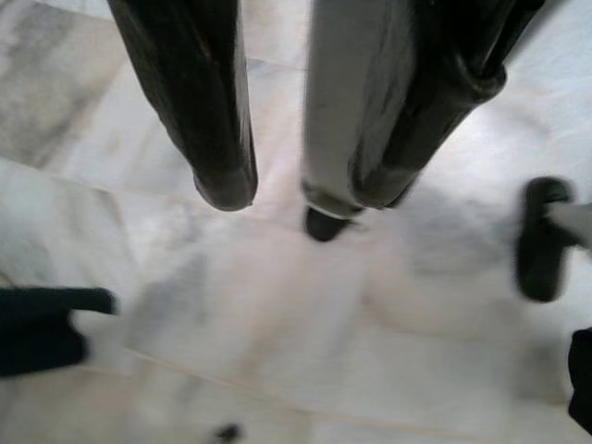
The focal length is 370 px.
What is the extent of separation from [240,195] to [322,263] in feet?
1.510

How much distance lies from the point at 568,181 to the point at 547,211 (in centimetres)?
6.8

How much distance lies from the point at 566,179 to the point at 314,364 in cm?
45.4

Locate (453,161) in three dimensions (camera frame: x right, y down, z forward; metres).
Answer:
(0.233, -0.099, 0.544)

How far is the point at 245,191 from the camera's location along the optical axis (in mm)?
91

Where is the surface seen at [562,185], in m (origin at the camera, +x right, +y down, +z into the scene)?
(0.380, -0.061, 0.522)

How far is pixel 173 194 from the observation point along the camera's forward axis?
0.590 metres

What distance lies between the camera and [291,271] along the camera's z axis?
55.1cm

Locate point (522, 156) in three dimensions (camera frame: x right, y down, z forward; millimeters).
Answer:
(334, -105, 542)

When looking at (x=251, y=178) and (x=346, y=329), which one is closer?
(x=251, y=178)

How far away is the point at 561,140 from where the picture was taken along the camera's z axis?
54.6 cm

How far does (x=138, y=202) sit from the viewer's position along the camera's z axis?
1.947 ft

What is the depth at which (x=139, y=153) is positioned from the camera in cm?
60.7

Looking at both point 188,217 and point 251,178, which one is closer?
point 251,178

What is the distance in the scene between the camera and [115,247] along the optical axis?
0.583m

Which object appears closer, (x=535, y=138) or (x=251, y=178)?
(x=251, y=178)

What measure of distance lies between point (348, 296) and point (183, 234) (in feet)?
0.886

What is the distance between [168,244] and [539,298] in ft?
1.792

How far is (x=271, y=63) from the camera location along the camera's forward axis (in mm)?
601

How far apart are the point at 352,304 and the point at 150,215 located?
0.345 meters

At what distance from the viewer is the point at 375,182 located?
87 millimetres
